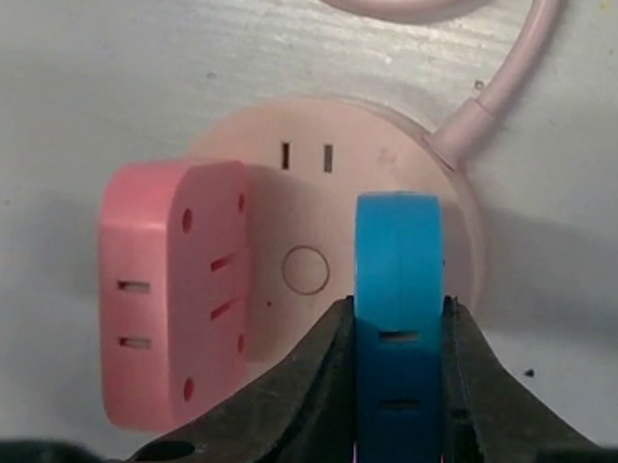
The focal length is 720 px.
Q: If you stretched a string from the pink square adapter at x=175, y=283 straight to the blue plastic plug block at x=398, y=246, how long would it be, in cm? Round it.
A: approx. 6 centimeters
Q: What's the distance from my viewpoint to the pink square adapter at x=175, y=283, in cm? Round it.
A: approx. 16 centimeters
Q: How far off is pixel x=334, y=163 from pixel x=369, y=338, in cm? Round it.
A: approx. 9 centimeters
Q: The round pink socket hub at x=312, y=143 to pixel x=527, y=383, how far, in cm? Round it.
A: approx. 10 centimeters
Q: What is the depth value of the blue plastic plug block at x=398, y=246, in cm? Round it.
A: approx. 13 centimeters
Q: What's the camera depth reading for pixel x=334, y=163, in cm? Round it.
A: approx. 20 centimeters
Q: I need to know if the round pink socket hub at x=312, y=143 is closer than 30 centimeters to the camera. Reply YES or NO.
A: YES
